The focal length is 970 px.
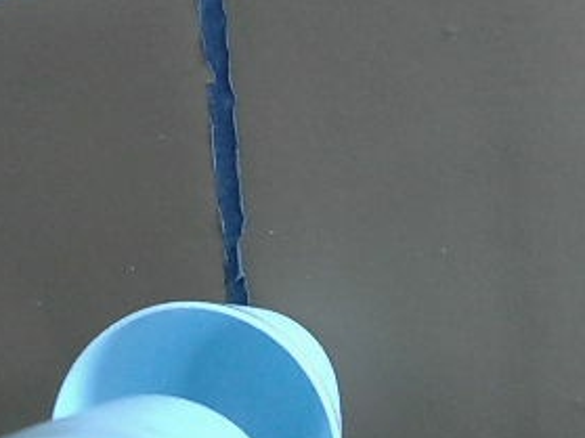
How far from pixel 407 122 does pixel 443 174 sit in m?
0.021

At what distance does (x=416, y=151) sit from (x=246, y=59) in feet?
0.217

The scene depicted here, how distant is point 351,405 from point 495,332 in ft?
0.174

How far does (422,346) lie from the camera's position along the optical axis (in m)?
0.326

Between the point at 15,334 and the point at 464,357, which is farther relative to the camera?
the point at 15,334

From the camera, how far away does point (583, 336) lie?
31.9 centimetres

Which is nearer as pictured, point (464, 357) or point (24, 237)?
point (464, 357)

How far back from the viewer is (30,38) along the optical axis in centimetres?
34.5

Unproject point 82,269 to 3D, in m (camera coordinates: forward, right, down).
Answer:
(0.344, -0.075, 0.018)

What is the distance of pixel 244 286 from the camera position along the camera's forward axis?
13.19 inches

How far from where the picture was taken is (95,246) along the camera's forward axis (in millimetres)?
343

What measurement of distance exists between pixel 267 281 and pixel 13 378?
9.9cm

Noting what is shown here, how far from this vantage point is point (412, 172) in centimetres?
32.5

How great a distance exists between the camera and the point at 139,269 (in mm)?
340

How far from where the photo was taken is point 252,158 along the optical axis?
334 millimetres

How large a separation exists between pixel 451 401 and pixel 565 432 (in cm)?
3.6

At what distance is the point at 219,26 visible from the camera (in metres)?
0.334

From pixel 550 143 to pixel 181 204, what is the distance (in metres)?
0.125

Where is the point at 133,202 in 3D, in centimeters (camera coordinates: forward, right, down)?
(34.0, -5.6, -0.6)

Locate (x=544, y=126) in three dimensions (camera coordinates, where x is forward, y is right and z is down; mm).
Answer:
(318, 81, -30)
